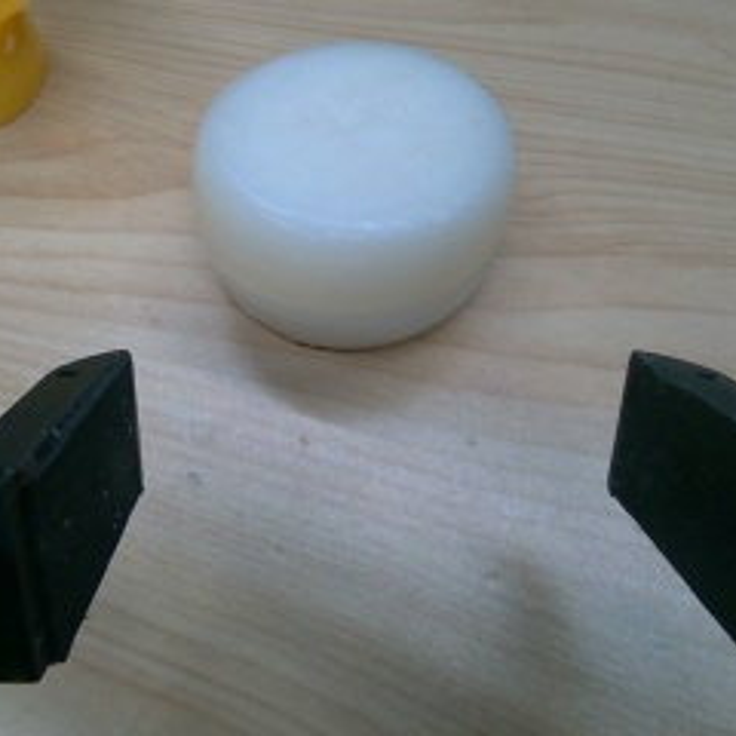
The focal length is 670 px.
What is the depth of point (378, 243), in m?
0.120
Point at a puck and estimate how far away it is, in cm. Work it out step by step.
Pixel: (357, 185)
Edges: (197, 196), (510, 196)
Size in the image = 510 - 197 = 313 px
Real size ≈ 6.0 cm
Distance = focal length × real size / size in the image = 670 × 6.0 / 313 = 12.8 cm
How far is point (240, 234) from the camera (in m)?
0.125
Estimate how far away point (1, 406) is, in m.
0.142
